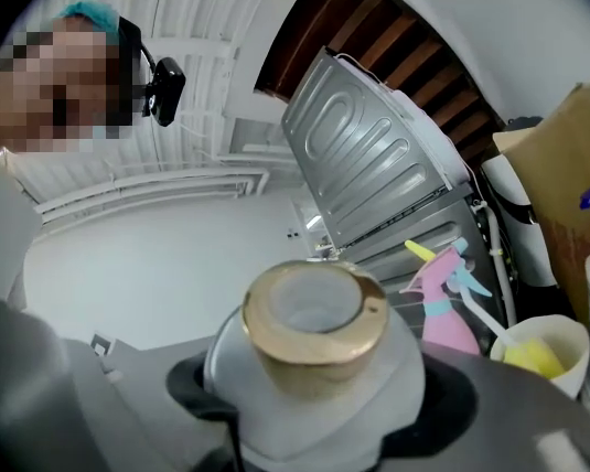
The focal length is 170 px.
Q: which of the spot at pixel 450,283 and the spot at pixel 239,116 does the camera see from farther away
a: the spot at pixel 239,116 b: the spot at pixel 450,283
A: a: the spot at pixel 239,116
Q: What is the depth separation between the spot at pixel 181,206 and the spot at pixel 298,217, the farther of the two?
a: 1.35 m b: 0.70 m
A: b: 0.70 m
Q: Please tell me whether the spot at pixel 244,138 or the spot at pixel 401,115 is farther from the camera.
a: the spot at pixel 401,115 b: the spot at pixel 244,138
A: b: the spot at pixel 244,138
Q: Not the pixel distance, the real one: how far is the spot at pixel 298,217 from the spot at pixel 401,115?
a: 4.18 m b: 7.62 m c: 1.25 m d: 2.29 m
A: d: 2.29 m
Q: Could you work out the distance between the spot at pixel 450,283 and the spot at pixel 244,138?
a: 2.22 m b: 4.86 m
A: a: 2.22 m
